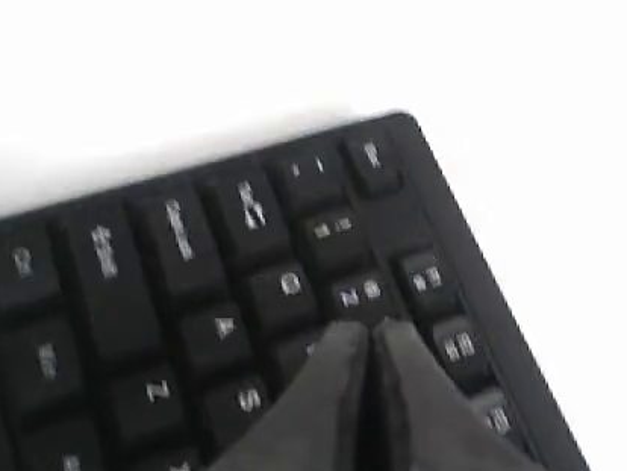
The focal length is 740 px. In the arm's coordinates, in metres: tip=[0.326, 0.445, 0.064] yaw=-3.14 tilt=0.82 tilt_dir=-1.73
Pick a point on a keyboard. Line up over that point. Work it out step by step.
Keyboard: pixel (134, 311)
Going straight down, the gripper lands at: (304, 468)
Gap right in the picture ≈ -0.046 m
Gap up in the picture ≈ 0.032 m
Picture right, in the arm's axes = (cos(yaw), sin(yaw)) = (cos(-3.14), sin(-3.14)) = (-1.000, -0.002)
Picture up, in the arm's axes = (-sin(yaw), cos(yaw)) = (0.002, -1.000)
Move = gap right · picture right + gap up · picture up = -0.046 · (-1.000, -0.002) + 0.032 · (0.002, -1.000) = (0.046, -0.032) m
Target = tip + move = (0.326, 0.445) + (0.046, -0.032) = (0.372, 0.413) m
Distance to move = √(0.046² + (-0.032)²) = 0.056 m
Lined up before the move (within 0.02 m)? 0.056 ≥ 0.02, so no
